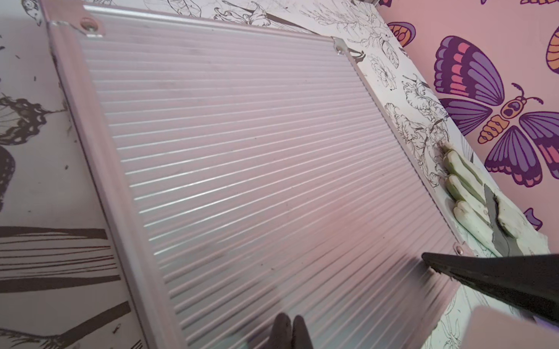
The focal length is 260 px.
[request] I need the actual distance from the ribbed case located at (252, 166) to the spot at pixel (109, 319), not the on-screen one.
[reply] My estimate is 9.3cm.
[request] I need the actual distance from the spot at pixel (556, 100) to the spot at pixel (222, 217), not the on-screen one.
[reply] My estimate is 57.1cm.
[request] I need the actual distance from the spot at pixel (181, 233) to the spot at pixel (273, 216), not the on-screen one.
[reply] My estimate is 3.7cm.
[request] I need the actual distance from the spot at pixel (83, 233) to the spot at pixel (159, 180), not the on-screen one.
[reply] My estimate is 6.7cm.
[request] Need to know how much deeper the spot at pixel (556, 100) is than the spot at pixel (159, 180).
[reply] I'd say 30.3cm.
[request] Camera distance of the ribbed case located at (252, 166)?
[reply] Roughly 11.6cm.
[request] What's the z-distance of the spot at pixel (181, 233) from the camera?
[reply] That's 9.0cm.
